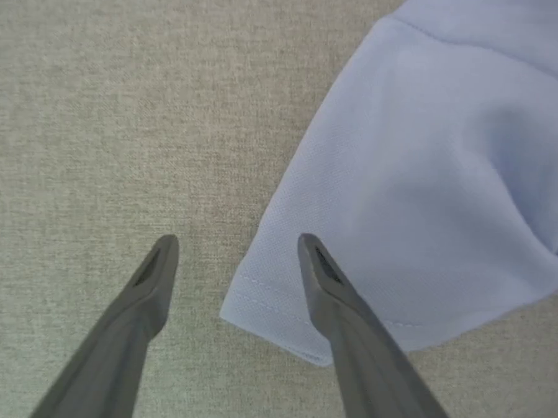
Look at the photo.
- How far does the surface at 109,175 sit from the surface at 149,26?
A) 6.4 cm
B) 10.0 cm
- A
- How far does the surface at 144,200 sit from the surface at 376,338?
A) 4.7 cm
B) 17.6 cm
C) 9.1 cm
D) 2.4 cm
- C
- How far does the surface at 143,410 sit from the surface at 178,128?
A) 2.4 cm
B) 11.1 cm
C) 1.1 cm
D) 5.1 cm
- B
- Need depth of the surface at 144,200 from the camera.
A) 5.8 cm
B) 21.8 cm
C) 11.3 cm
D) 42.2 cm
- C
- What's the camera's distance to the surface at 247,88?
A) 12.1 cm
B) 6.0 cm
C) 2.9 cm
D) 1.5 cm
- A
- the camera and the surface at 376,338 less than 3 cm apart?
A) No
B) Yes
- A
